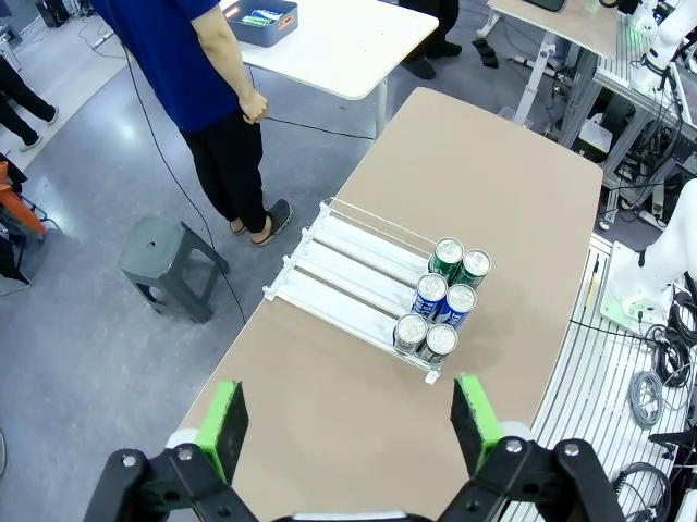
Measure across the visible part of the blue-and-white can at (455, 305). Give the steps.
Physical size: about 4.8 cm
Opposite edges: (444, 300), (470, 312)
Size in pixels = sqrt((470 - 444)^2 + (312 - 300)^2) = 29 px
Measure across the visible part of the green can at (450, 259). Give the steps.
Physical size: about 5.0 cm
Opposite edges: (433, 253), (460, 264)
Size in pixels = sqrt((460 - 433)^2 + (264 - 253)^2) = 29 px
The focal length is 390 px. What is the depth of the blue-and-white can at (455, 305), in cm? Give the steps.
Distance from the camera = focal length * physical size / size in pixels = 390 * 4.8 / 29 = 64.6 cm
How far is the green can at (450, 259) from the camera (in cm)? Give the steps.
Distance from the camera = focal length * physical size / size in pixels = 390 * 5.0 / 29 = 67.2 cm
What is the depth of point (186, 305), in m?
1.527
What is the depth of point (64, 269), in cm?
181.7
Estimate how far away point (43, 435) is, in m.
1.407
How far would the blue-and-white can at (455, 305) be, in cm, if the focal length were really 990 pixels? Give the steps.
Distance from the camera = focal length * physical size / size in pixels = 990 * 4.8 / 29 = 163.9 cm
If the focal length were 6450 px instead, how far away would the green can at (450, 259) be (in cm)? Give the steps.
Distance from the camera = focal length * physical size / size in pixels = 6450 * 5.0 / 29 = 1112.1 cm
